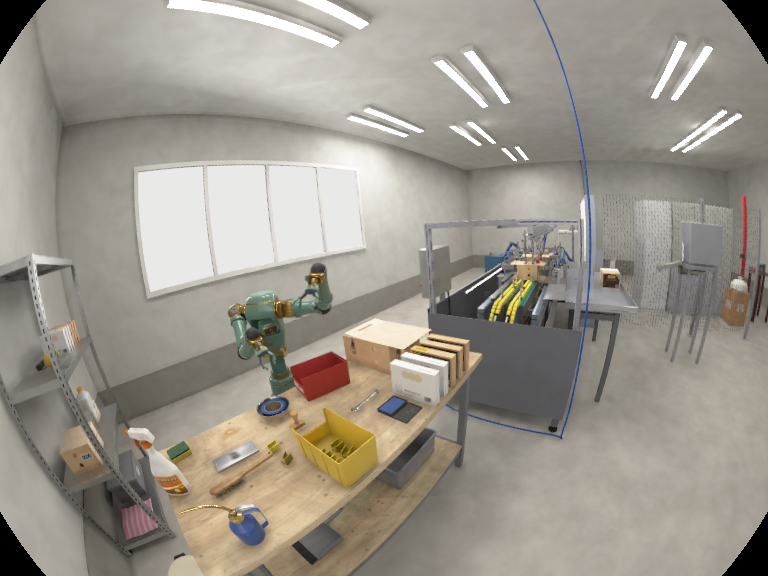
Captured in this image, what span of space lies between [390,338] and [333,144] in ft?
12.667

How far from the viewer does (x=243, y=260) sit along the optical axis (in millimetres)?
3042

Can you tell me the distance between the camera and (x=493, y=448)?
1.624 metres

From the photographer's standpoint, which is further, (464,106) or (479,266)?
(479,266)

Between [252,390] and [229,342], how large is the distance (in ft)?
2.313

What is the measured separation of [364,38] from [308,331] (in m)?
3.784

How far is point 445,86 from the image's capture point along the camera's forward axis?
265.3 centimetres

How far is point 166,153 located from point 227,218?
1164 millimetres

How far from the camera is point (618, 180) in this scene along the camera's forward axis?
5.169 metres

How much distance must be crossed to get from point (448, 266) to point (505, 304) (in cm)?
59.2

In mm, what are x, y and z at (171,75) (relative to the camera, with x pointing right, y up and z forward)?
(-1967, 1967, 1340)

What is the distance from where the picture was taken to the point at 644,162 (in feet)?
14.519

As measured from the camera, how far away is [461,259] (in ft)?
26.525

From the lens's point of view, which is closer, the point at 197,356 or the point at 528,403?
the point at 528,403

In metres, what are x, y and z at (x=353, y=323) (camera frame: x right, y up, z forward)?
(-0.534, -0.622, 4.642)

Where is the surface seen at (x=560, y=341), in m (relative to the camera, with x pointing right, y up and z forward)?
(1.161, -0.352, 1.474)

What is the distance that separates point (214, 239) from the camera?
2.713m

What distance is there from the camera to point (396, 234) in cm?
545.0

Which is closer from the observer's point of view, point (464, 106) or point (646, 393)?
point (646, 393)

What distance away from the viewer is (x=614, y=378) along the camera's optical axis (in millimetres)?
1961

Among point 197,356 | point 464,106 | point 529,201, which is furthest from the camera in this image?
point 529,201

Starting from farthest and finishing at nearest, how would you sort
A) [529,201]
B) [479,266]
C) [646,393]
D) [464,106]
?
[479,266]
[529,201]
[464,106]
[646,393]

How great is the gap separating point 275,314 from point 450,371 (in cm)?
92.8
